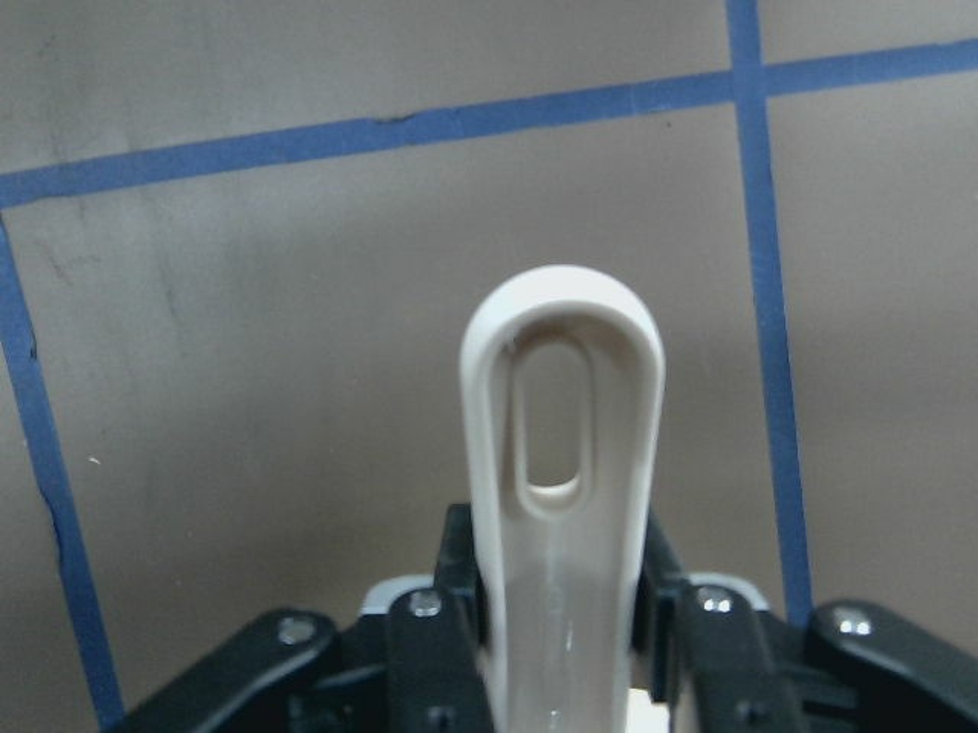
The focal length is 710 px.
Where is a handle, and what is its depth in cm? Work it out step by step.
Location: (558, 548)
Edges: (472, 499), (648, 499)
Apparent size = 648 − 472 = 176 px
Real size ≈ 3.7 cm
Distance = focal length × real size ÷ apparent size = 710 × 3.7 ÷ 176 = 14.9 cm
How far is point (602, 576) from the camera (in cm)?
15.0
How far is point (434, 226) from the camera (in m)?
0.225
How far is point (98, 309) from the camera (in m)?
0.223
